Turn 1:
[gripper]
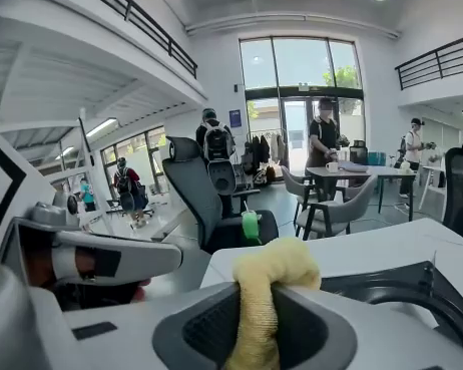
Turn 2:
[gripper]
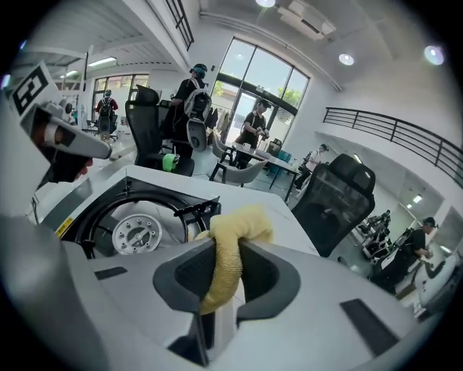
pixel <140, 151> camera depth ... 0.73 meters
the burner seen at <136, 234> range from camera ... 0.11 meters
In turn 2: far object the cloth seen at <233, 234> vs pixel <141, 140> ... pixel <141, 140>
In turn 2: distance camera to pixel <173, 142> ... 1.13 meters
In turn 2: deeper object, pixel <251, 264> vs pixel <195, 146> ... pixel <195, 146>
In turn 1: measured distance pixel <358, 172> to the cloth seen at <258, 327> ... 1.62 meters
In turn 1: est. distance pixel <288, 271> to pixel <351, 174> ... 1.46 meters
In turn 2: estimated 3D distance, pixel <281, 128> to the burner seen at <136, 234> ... 4.96 meters
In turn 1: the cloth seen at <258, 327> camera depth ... 0.07 meters
